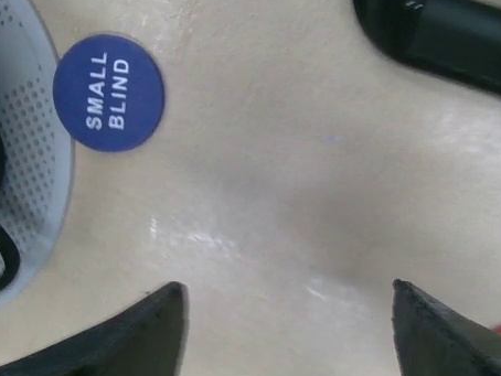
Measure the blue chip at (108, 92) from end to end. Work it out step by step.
True size ≈ 4.8 cm
Opposite edges: (108, 34), (108, 151)
Size in pixels = 151 − 34 = 117 px
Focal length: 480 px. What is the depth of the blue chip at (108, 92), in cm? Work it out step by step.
Depth = focal length × true size ÷ size in pixels = 480 × 4.8 ÷ 117 = 19.7 cm
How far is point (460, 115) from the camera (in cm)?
17.7
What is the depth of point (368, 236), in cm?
19.2
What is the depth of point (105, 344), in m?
0.091
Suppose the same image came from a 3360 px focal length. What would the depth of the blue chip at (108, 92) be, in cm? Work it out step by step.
Depth = focal length × true size ÷ size in pixels = 3360 × 4.8 ÷ 117 = 137.8 cm
